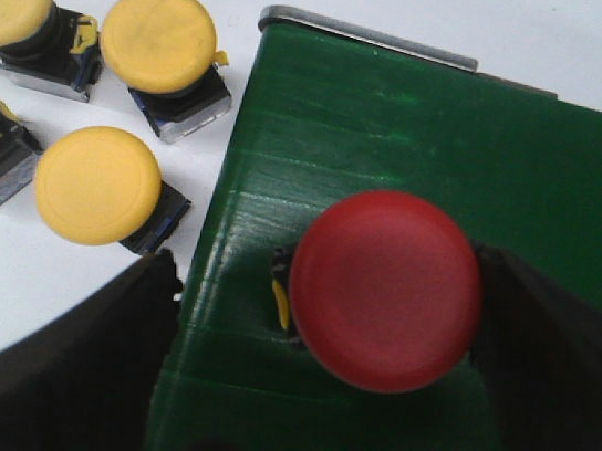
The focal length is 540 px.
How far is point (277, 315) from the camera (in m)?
0.17
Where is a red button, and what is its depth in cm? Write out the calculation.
Location: (385, 274)
Opposite edges: (385, 191), (385, 391)
Size in pixels = 391 − 191 = 200 px
Real size ≈ 3.9 cm
Distance = focal length × real size ÷ size in pixels = 540 × 3.9 ÷ 200 = 10.5 cm
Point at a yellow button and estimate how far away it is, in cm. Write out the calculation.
Location: (97, 179)
Opposite edges: (97, 127), (97, 243)
Size in pixels = 243 − 127 = 116 px
Real size ≈ 3.7 cm
Distance = focal length × real size ÷ size in pixels = 540 × 3.7 ÷ 116 = 17.2 cm
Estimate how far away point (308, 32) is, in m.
0.20
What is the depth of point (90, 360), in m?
0.08
